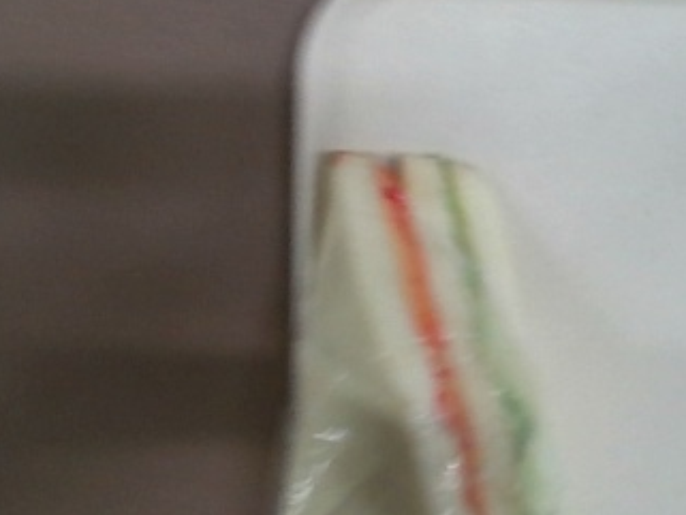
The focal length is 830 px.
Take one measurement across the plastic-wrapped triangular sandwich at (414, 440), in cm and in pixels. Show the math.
Real size ~ 7.5 cm
Opposite edges: (293, 426), (540, 455)
Apparent size = sqrt((540 - 293)**2 + (455 - 426)**2) = 249 px
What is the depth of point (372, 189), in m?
0.252
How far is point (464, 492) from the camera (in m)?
0.207
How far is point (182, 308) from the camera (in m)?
0.272
